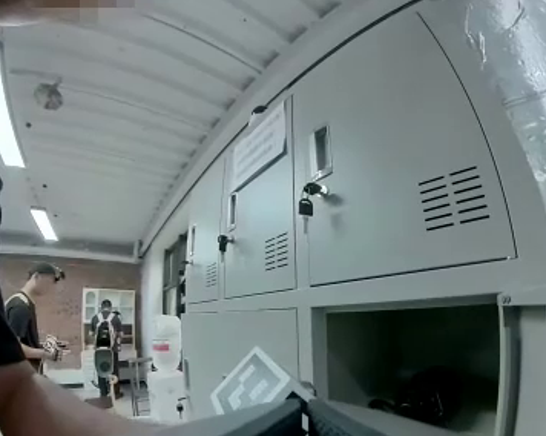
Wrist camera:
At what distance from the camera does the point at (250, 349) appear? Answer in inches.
16.0
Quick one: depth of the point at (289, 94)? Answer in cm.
52.9
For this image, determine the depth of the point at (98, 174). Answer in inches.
96.7
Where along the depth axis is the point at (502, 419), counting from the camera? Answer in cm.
9.3
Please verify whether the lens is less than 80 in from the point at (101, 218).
no
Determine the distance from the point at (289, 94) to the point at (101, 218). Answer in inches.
158.3
